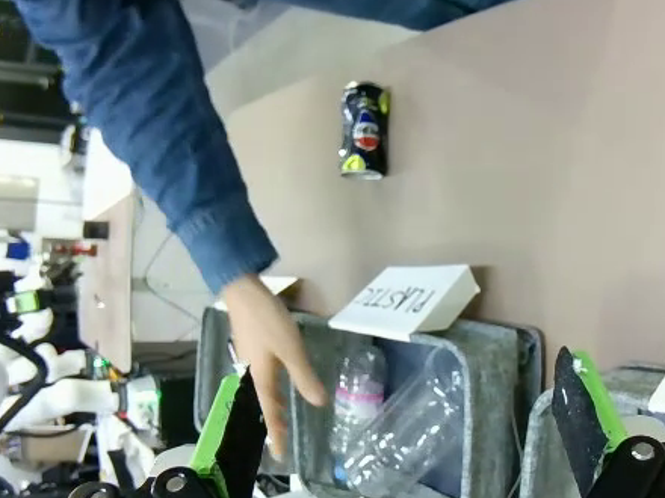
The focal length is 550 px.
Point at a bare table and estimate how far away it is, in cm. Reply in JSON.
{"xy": [626, 101], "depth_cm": 41.8}
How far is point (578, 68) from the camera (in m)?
0.46
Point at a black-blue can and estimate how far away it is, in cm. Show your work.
Position in the image: (364, 130)
Endpoints: (363, 177), (366, 82)
Apparent span = sqrt((366 - 363)^2 + (177 - 82)^2) = 95 px
Physical span ≈ 11.5 cm
Distance from the camera = focal length * physical span / apparent span = 550 * 11.5 / 95 = 66.6 cm
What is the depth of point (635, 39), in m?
0.41
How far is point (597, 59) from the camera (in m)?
0.44
